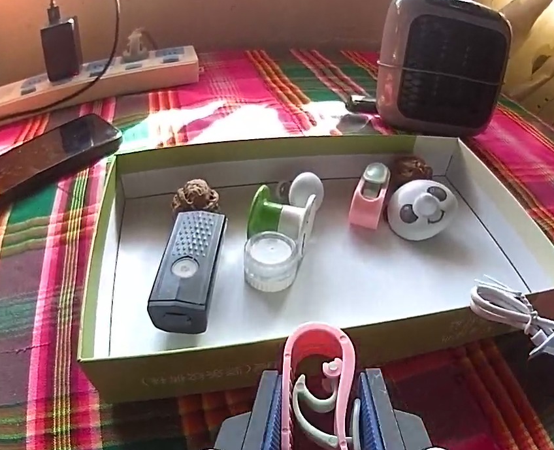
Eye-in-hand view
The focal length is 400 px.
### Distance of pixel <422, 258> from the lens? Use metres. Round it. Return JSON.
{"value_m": 0.23}

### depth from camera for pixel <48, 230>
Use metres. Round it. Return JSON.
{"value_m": 0.23}

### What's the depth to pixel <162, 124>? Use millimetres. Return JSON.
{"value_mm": 336}

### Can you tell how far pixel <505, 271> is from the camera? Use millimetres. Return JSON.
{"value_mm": 220}

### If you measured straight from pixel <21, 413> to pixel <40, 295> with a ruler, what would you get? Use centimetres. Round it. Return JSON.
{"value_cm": 7}

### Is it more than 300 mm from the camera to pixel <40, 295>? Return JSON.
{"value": false}

